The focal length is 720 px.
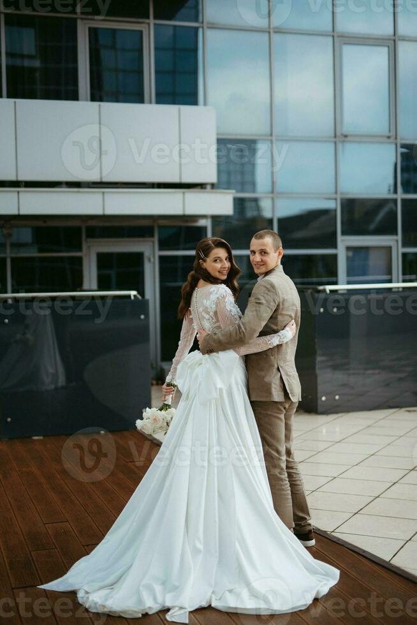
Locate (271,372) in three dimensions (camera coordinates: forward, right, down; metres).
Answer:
(3.86, 0.34, 0.32)

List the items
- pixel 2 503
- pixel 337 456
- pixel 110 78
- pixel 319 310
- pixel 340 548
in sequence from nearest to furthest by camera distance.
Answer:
pixel 340 548, pixel 2 503, pixel 337 456, pixel 319 310, pixel 110 78

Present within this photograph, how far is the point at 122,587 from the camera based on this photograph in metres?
3.41

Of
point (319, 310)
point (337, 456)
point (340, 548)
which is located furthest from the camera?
point (319, 310)

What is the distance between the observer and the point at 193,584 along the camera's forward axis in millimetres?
3436

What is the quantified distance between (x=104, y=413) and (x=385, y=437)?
289 cm

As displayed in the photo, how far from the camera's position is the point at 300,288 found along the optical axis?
8758 mm

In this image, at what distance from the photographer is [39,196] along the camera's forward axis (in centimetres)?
1009

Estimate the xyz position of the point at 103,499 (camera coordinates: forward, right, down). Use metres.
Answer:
(5.25, -0.77, 1.37)

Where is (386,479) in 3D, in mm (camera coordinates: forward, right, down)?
(5680, 1407, 1317)

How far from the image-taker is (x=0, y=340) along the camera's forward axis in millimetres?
7215

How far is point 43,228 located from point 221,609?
28.4ft

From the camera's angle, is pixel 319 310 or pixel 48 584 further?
pixel 319 310

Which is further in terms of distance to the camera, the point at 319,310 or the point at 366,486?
the point at 319,310

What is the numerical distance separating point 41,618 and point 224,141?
968 cm

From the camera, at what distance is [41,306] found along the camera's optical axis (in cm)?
729

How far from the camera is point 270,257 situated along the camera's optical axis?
3.91 metres

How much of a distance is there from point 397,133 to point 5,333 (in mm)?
8472

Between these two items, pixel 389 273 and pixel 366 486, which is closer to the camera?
pixel 366 486

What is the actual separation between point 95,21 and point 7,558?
9.41 meters

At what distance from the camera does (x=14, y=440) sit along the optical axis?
24.1 feet

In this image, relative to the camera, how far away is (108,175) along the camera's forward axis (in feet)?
34.4

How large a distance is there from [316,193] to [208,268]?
8906mm
